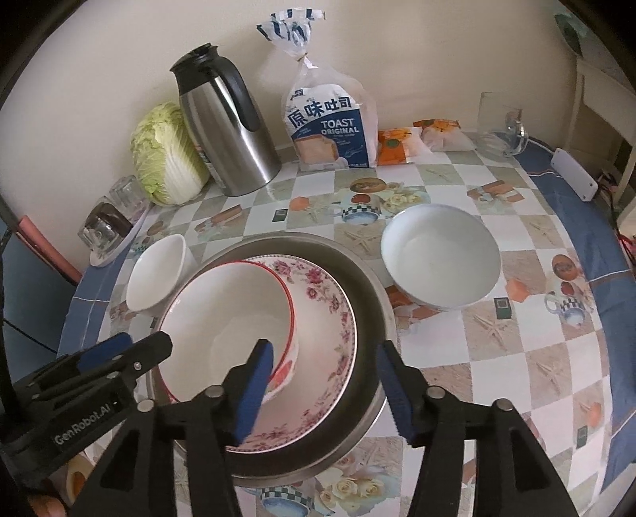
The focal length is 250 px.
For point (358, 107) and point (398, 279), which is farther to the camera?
point (358, 107)

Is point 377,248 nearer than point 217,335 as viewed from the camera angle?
No

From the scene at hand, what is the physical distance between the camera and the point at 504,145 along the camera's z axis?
0.298 meters

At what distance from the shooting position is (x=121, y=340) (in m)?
0.152

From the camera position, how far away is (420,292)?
0.208 meters

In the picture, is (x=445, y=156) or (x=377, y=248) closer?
(x=377, y=248)

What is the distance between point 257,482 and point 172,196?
477mm

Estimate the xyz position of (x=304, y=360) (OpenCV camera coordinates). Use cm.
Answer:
(-1.5, 6.8, 19.8)

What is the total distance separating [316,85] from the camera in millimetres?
259

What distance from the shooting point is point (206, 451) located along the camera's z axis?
0.047m

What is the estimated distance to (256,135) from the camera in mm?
336

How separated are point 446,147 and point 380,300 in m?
0.344

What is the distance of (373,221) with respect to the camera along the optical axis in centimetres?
29.9

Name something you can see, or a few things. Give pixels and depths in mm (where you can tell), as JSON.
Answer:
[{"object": "round white bowl", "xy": [439, 259], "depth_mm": 223}, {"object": "glass mug", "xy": [501, 123]}]

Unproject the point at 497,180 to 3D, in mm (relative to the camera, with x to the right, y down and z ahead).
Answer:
(280, -159, 293)

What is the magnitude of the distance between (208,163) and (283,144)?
190 mm

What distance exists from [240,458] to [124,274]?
17.66 inches

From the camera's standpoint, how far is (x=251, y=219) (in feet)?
1.154
